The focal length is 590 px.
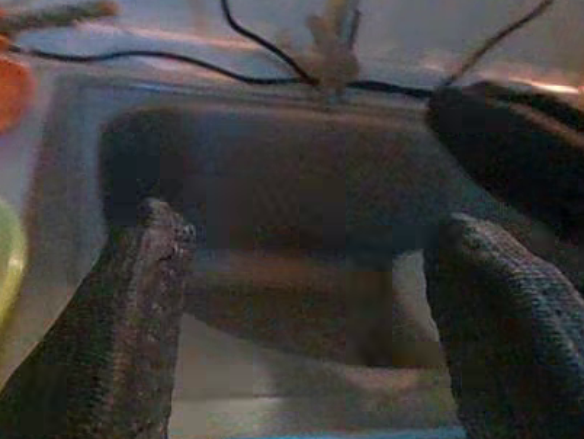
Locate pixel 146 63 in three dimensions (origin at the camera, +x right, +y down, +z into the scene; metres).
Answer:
(-0.141, -0.149, 0.550)

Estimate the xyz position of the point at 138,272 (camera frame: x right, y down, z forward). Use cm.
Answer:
(-2.1, 0.7, 7.9)

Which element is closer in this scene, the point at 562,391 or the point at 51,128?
the point at 562,391

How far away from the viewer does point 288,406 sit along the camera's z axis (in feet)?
0.589

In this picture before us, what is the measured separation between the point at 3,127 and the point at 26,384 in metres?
0.339

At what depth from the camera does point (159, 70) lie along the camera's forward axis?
0.543m

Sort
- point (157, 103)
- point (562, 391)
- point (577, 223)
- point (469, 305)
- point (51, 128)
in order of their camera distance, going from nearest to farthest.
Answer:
1. point (562, 391)
2. point (469, 305)
3. point (577, 223)
4. point (51, 128)
5. point (157, 103)

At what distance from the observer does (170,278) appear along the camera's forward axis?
0.085 meters

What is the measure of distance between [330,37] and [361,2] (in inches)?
4.11

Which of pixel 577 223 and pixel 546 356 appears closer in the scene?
pixel 546 356

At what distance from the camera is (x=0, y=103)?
1.229 feet

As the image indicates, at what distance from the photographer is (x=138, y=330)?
0.070 metres

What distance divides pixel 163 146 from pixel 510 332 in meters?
0.438

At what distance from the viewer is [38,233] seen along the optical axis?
253 mm

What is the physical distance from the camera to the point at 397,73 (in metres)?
0.650

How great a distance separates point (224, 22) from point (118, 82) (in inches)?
5.14

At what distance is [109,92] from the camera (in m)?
0.464

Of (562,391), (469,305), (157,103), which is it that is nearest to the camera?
(562,391)

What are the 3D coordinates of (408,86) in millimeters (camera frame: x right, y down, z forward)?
(129, -147, 656)

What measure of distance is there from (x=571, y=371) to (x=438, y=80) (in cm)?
63.2

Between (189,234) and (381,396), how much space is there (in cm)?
11.9

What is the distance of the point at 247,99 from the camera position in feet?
1.759

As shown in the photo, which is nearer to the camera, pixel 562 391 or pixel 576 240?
pixel 562 391
